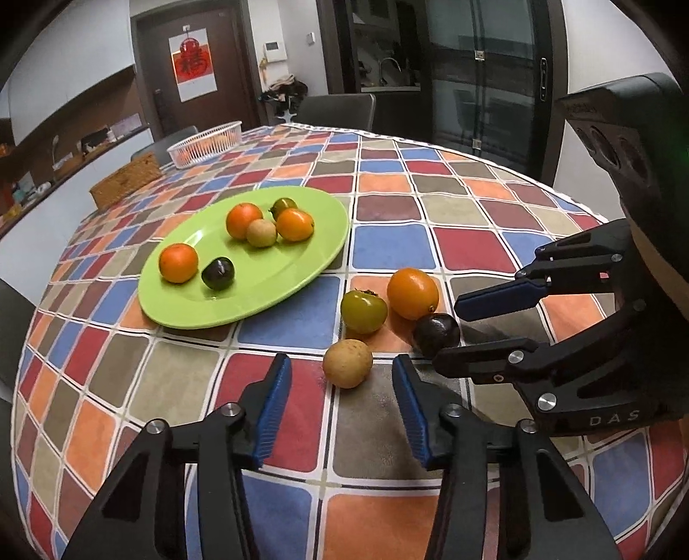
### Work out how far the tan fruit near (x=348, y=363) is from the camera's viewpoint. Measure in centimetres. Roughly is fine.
Approx. 13 cm

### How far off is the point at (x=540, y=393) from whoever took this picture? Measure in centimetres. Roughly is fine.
Approx. 7 cm

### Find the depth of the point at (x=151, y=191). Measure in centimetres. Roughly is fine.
Approx. 54 cm

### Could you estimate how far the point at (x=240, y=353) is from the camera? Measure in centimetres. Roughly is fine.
Approx. 17 cm

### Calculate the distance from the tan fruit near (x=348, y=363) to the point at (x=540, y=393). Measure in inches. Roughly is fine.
Approx. 4 in

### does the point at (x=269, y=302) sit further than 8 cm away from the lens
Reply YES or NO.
YES

